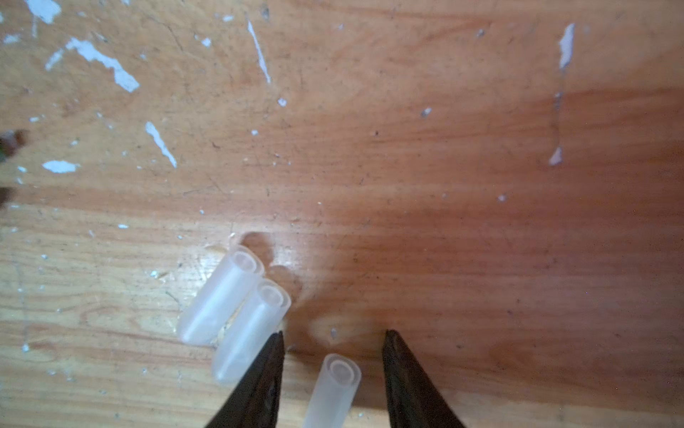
**Question:** Is the surface at (71, 93) in excess of 5 cm from the lens? Yes or no?
**Answer:** Yes.

**Question:** Is the surface at (266, 273) in excess of 14 cm from the lens? Yes or no?
**Answer:** No.

**Question:** Is the surface at (70, 42) in excess of 5 cm from the lens? Yes or no?
**Answer:** Yes.

**Question:** Is the surface at (312, 306) in excess of 18 cm from the lens? Yes or no?
**Answer:** No.

**Question:** Is the surface at (418, 367) in excess of 10 cm from the lens? Yes or no?
**Answer:** No.

**Question:** Is the surface at (543, 183) in excess of 4.8 cm from the lens? Yes or no?
**Answer:** Yes.

**Question:** What is the true 3D distance from the surface at (312, 306) to the surface at (543, 183) in cm?
**Answer:** About 9.5 cm.

